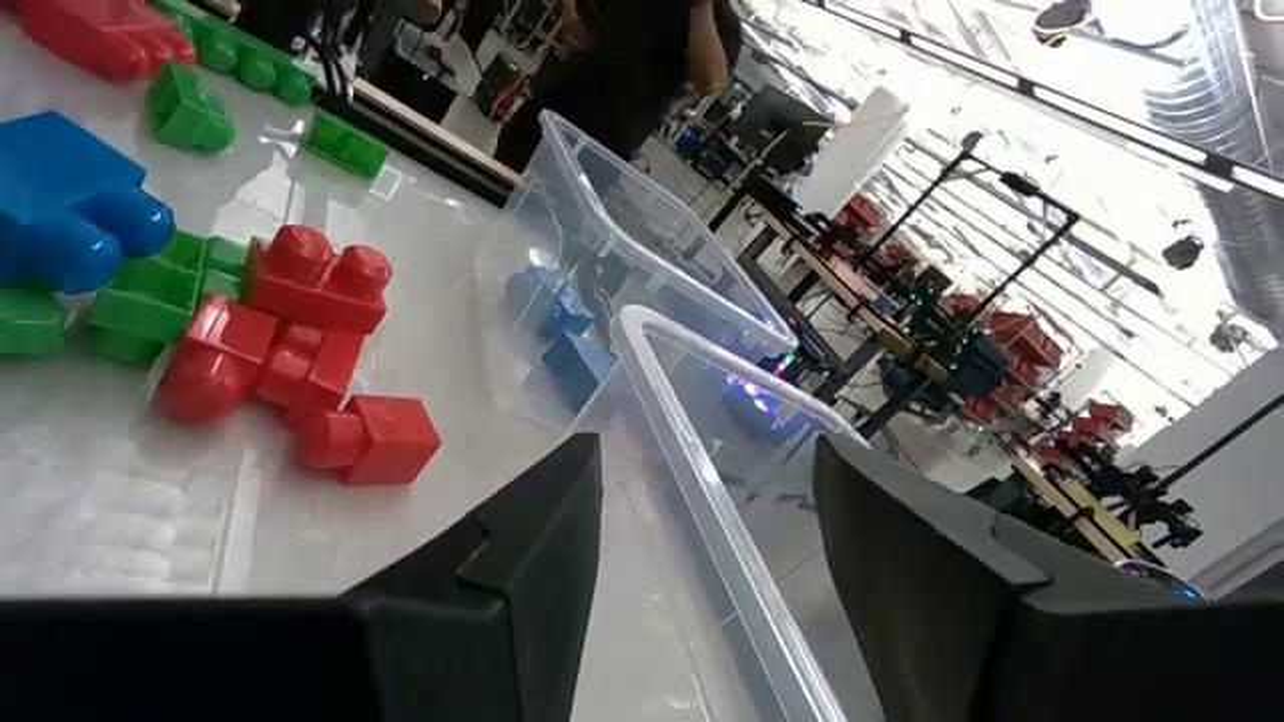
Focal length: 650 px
### With a horizontal ruler's zero at the left edge of the photo, which has the larger reading, the blue block at (83, 221) or the red block at (317, 287)? Return JSON.
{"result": "the red block"}

### If the camera were pointing due south, would the blue block at (83, 221) be east or west of the red block at (317, 287)? Return JSON.
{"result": "east"}

### In 'the green block at (336, 141) is ___ the camera than the red block at (317, 287)', which phrase, closer to or farther from, would make the sentence wrong? Return JSON.
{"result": "closer to"}

### If the green block at (336, 141) were pushed a little toward the left edge of the frame, would it get farther from the centre? Return JSON.
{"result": "yes"}

